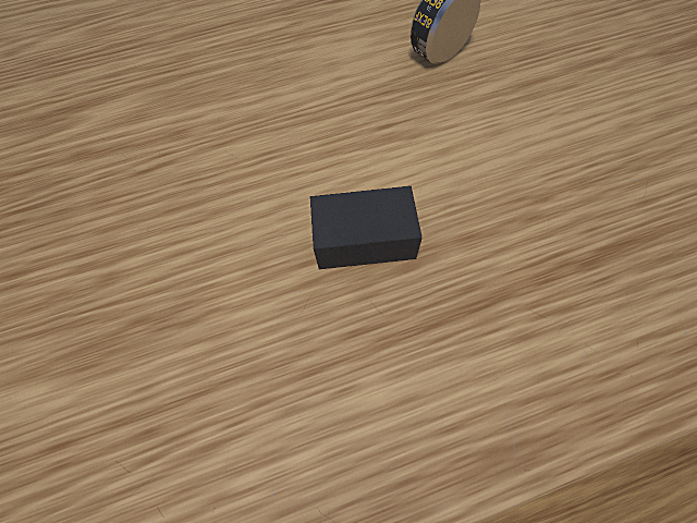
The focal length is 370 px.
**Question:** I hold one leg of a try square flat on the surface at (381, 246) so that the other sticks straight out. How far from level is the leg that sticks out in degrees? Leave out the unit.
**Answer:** 1

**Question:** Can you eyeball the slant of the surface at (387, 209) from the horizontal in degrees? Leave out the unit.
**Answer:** 0

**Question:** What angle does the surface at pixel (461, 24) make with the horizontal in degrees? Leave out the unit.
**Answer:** 90

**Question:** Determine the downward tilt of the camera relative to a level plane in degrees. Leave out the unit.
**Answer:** 64

